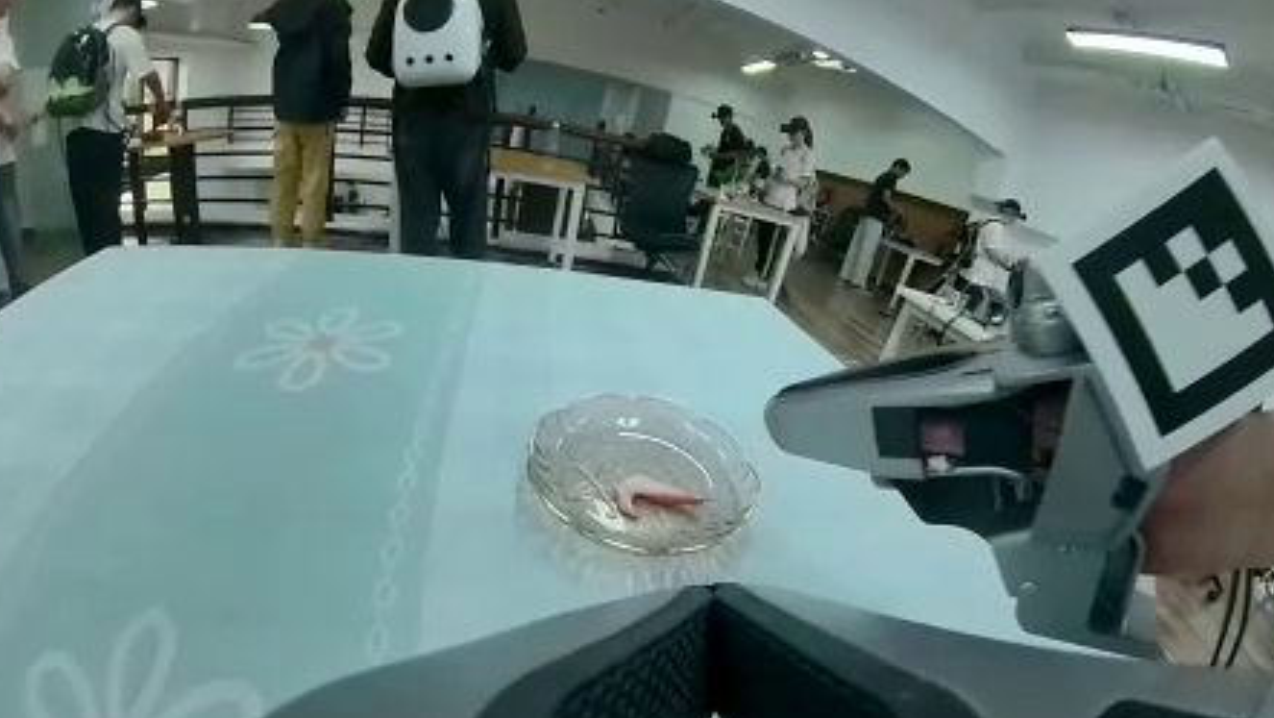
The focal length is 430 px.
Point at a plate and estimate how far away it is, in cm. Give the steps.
Location: (595, 442)
Opposite edges: (528, 474), (756, 474)
Apparent span = 756 - 528 = 228 px
Actual span ≈ 15.8 cm
Distance = focal length × actual span / apparent span = 430 × 15.8 / 228 = 29.8 cm
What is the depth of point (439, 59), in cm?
117.4
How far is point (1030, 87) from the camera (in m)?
3.503
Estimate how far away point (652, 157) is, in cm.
274.9
